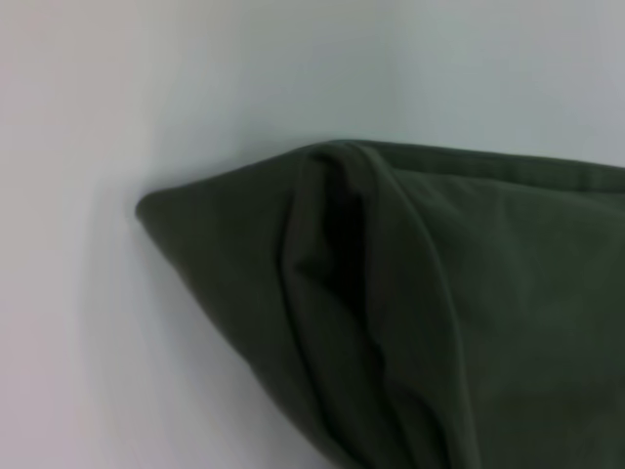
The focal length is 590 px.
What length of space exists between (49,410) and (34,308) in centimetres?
3.1

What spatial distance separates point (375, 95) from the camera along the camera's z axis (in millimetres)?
274

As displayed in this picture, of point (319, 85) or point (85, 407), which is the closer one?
point (85, 407)

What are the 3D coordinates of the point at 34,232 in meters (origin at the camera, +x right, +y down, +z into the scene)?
(-0.083, -0.002, 0.184)

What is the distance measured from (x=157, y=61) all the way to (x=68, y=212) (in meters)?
0.065

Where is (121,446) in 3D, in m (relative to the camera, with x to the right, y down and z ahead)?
(-0.057, 0.065, 0.187)

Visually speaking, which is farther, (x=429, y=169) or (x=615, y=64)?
(x=615, y=64)

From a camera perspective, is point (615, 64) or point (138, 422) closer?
point (138, 422)

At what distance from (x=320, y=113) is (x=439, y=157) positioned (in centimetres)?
7.1

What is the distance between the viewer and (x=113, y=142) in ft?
0.662

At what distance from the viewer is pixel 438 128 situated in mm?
295

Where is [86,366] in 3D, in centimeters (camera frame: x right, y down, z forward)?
(-6.8, 4.0, 18.5)

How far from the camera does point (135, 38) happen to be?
21.2 cm

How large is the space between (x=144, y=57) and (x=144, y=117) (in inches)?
0.89

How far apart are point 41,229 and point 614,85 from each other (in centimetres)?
36.6

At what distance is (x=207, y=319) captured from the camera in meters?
0.210

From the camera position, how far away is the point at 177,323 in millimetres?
204

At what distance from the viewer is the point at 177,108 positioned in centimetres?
21.7

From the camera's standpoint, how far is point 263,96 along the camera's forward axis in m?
0.239

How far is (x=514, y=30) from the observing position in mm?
343

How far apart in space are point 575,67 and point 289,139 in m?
0.226

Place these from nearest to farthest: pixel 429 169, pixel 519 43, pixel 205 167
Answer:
pixel 205 167 → pixel 429 169 → pixel 519 43

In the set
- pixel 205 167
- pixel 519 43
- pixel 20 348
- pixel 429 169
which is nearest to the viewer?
pixel 20 348
